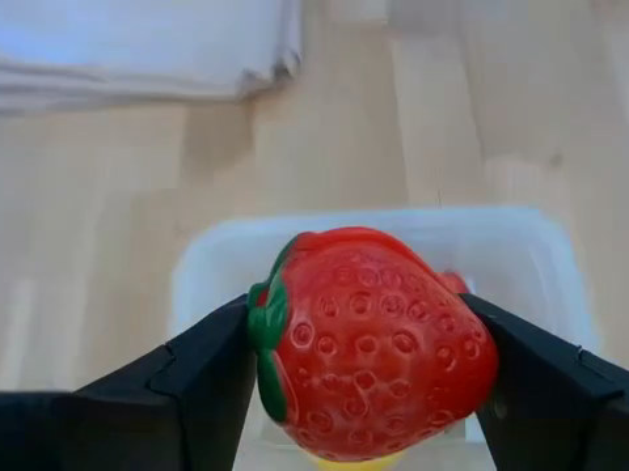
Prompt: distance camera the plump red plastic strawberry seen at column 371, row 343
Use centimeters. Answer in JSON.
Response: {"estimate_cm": 7.3}

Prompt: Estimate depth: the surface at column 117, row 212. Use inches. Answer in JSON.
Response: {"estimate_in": 10.4}

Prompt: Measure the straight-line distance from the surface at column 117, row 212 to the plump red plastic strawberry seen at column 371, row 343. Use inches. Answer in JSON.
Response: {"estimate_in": 9.2}

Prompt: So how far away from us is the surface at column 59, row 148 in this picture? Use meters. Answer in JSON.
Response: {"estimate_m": 0.286}

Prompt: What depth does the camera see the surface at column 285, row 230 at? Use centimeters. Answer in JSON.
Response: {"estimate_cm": 19.3}

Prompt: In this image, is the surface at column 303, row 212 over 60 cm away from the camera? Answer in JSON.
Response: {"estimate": false}

